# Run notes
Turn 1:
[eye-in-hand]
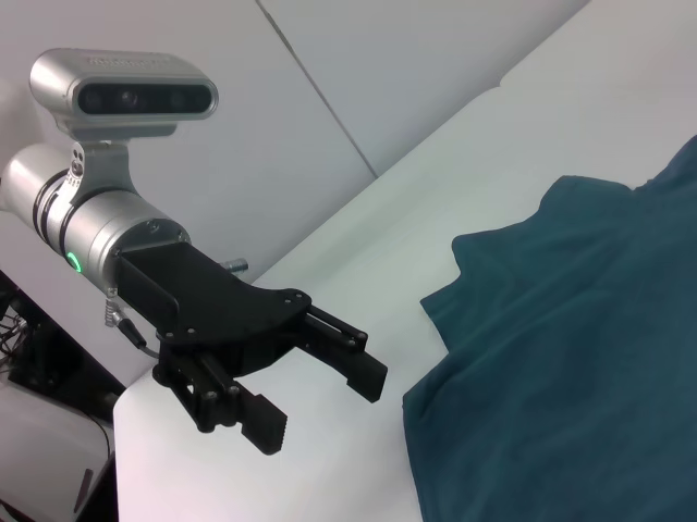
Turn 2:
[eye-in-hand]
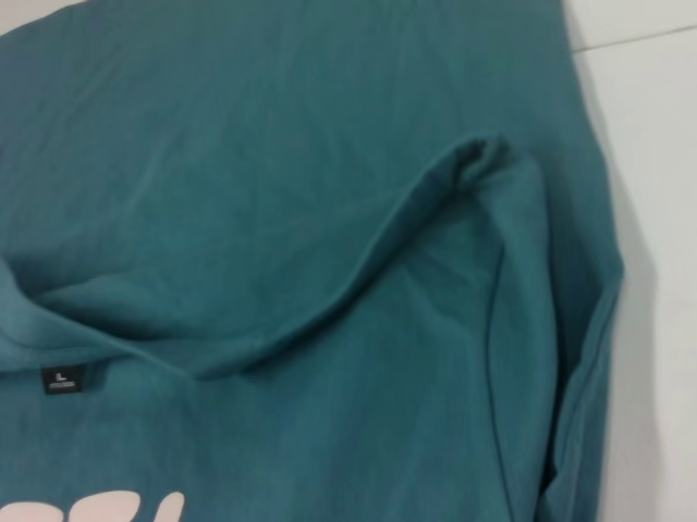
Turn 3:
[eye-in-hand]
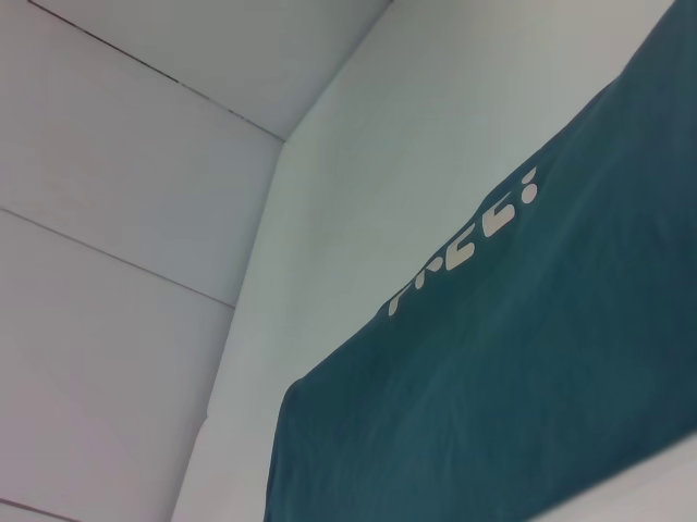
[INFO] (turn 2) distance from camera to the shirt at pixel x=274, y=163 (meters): 0.347
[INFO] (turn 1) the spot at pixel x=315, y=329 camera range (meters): 0.335
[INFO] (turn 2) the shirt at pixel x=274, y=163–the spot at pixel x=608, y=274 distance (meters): 0.179
